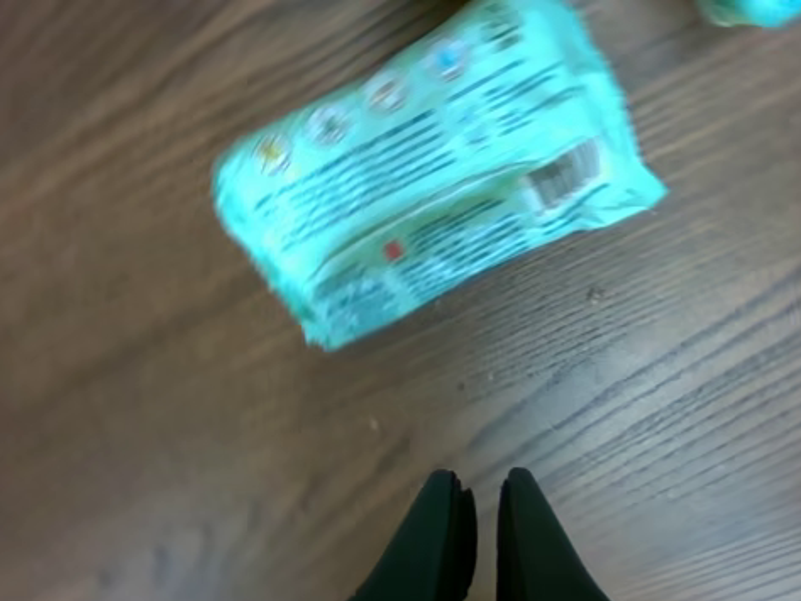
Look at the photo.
end-effector offset to the small code ... Right by 2.8 cm, up by 3.4 cm, forward by 9.3 cm
